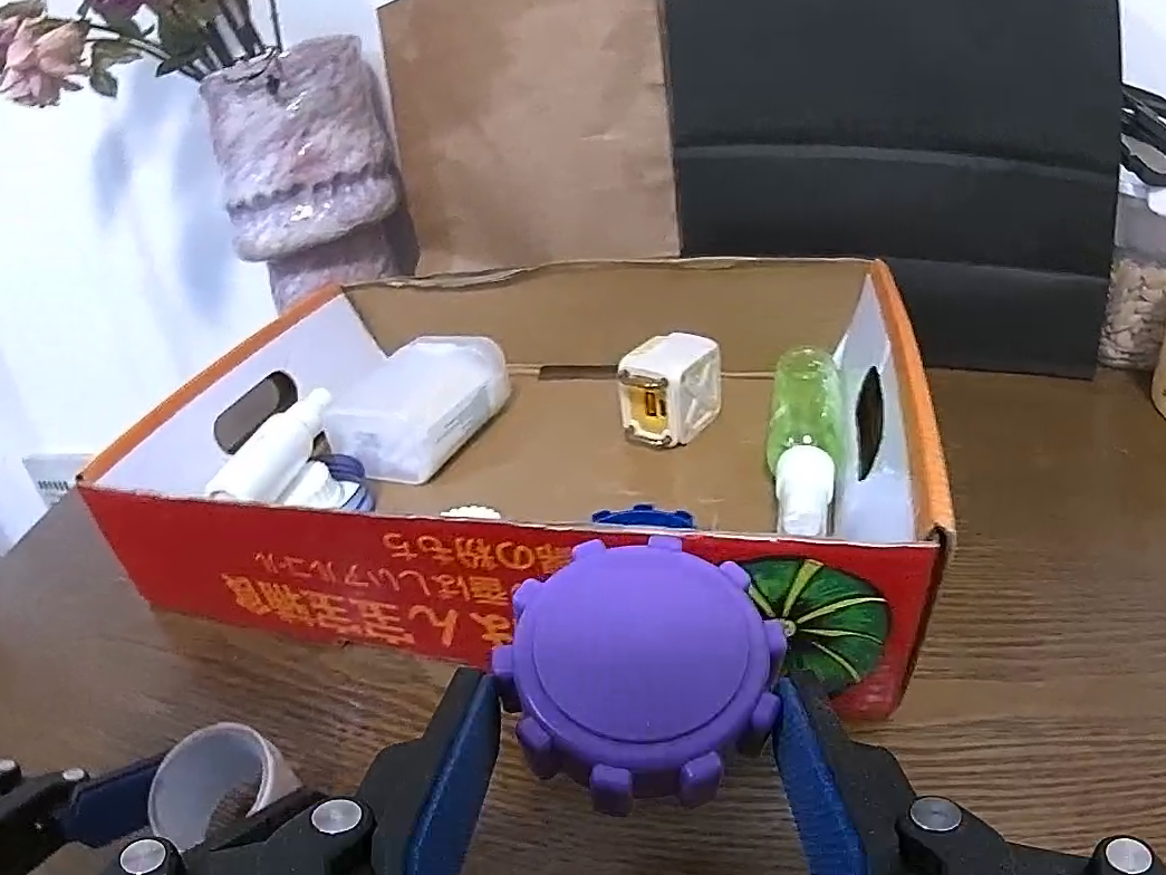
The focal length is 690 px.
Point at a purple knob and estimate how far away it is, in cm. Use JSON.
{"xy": [636, 672], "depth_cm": 11.4}
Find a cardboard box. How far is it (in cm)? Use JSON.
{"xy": [420, 582], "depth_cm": 19.0}
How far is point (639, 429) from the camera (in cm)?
32.0
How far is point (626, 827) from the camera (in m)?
0.168
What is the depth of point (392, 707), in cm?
20.9
